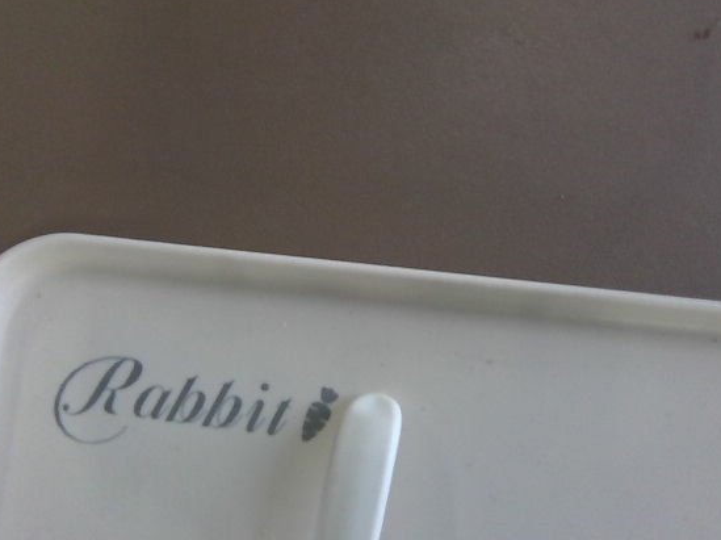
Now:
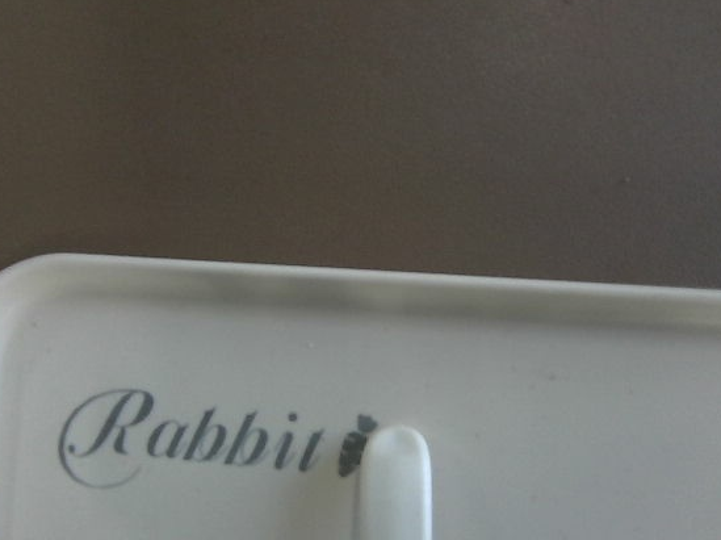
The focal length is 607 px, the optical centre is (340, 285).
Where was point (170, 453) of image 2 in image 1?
[154, 415]
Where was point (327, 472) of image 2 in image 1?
[292, 435]
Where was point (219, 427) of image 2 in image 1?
[200, 393]
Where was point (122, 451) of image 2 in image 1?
[111, 411]
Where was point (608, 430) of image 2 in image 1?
[536, 408]
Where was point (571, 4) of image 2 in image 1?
[523, 45]
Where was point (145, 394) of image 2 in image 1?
[135, 362]
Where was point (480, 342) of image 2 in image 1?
[430, 328]
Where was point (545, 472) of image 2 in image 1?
[480, 443]
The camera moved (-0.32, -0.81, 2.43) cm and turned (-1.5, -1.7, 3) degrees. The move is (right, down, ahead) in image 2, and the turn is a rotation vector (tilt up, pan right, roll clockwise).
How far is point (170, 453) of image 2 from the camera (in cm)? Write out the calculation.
Match in image 1: (154, 415)
Lens distortion: small
With the camera's turn undone = (154, 415) rotated by (1.5, 1.7, -3) degrees = (181, 406)
Shift in y = 406 - 453 = -47 px
Pixels from centre = 406 - 285 = 121 px
Depth = (focal length * move down - pixels from centre * move ahead) / shift = (607 * (-0.81) - 121 * 2.43) / (-47) = (-491.67 - 294.03) / (-47) = -785.7 / (-47) = 16.7 cm
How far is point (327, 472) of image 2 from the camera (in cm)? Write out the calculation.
Match in image 1: (292, 435)
Lens distortion: small
With the camera's turn undone = (292, 435) rotated by (1.5, 1.7, -3) degrees = (318, 420)
Shift in y = 420 - 472 = -52 px
Pixels from centre = 420 - 285 = 135 px
Depth = (focal length * move down - pixels from centre * move ahead) / shift = (607 * (-0.81) - 135 * 2.43) / (-52) = (-491.67 - 328.05) / (-52) = -819.72 / (-52) = 15.8 cm
